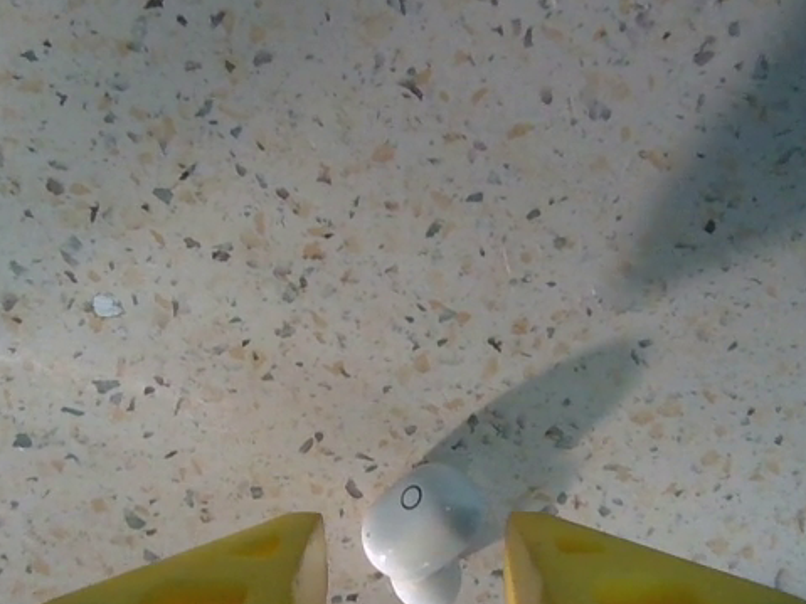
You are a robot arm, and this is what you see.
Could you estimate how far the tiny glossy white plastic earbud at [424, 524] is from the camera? 102 mm
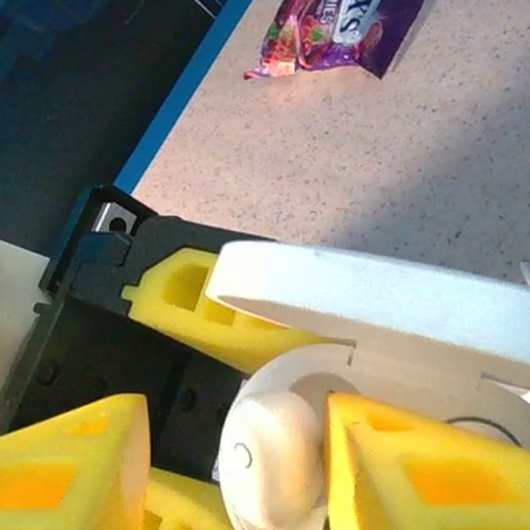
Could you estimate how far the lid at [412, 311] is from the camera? 73 mm
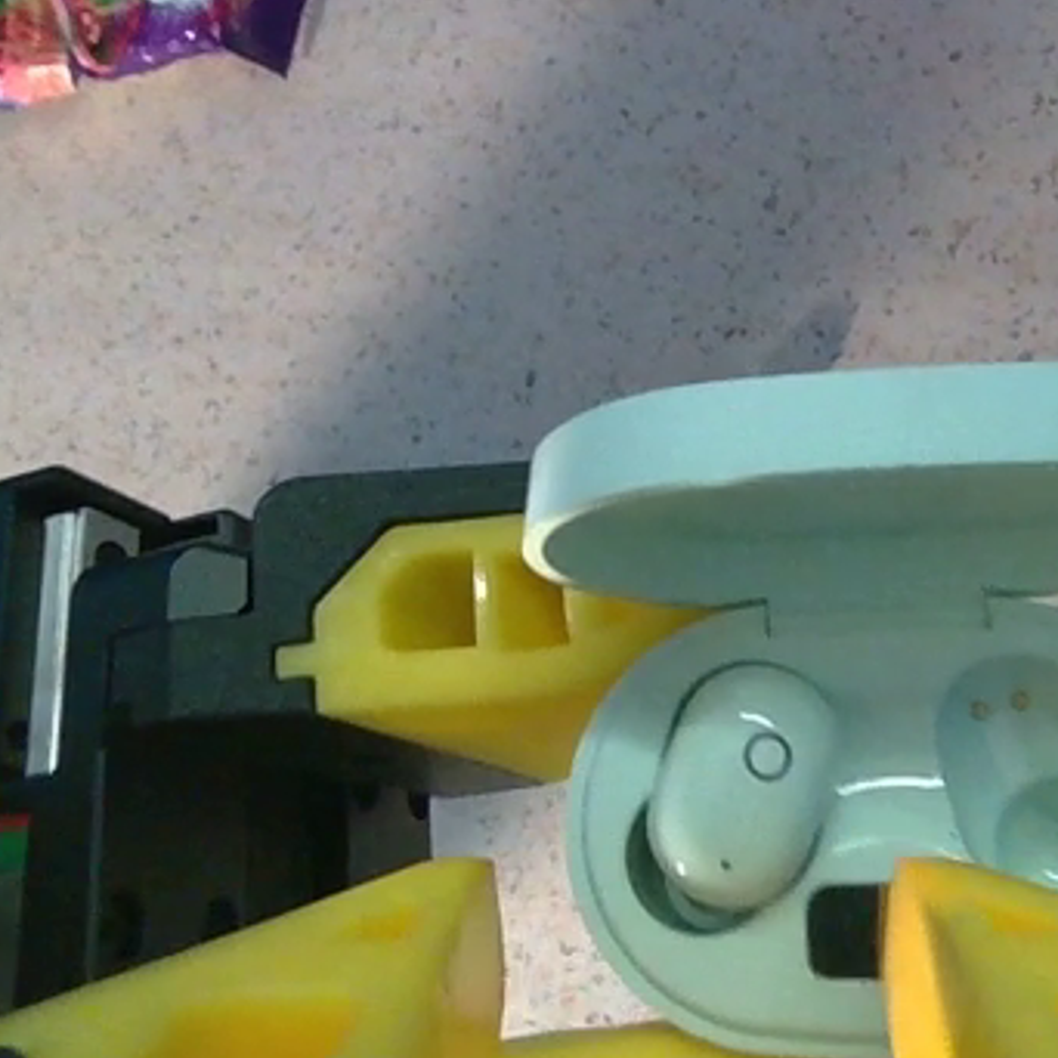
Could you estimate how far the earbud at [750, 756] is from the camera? 108 mm
